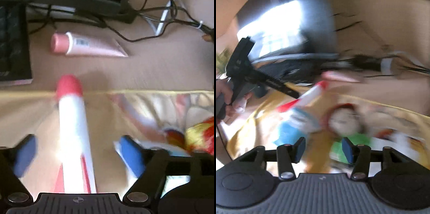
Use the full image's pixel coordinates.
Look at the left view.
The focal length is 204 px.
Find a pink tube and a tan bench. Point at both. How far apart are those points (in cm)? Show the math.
Pink tube: at (85, 45), depth ~ 28.7 cm
Tan bench: at (172, 70), depth ~ 34.7 cm
Difference in the image plane ~ 16.7 cm
Depth difference = 34.7 - 28.7 = 6.0 cm
Total distance = sqrt(difference in the image plane**2 + depth difference**2) = sqrt(16.7**2 + 6.0**2) = 17.7 cm
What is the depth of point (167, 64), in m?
0.35
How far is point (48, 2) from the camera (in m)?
0.21
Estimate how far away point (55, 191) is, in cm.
18.1
